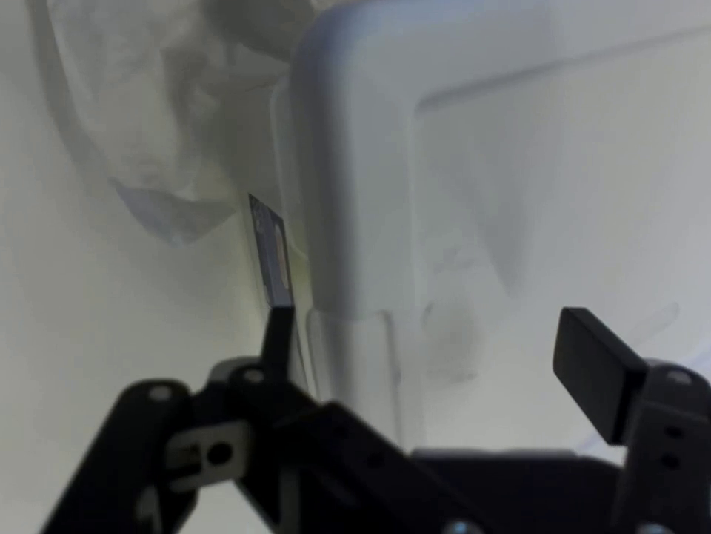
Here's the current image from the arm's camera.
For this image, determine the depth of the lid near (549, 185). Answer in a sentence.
The z-distance from the camera to the lid near (549, 185) is 19.5 centimetres.
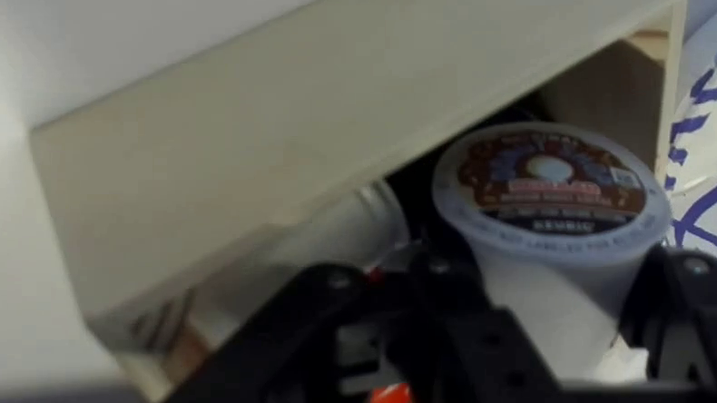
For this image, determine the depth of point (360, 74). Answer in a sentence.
The z-distance from the camera to point (360, 74) is 13.6 centimetres.
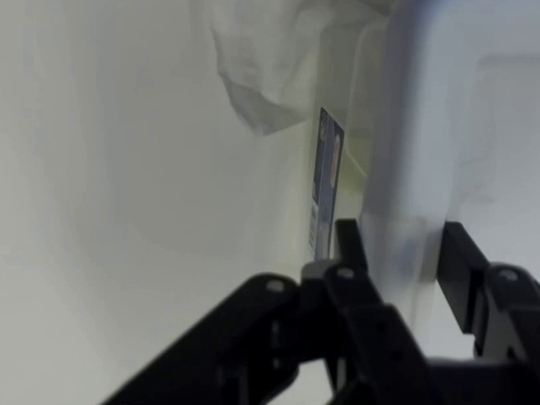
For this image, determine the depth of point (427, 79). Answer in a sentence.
The z-distance from the camera to point (427, 79) is 14.0 centimetres.
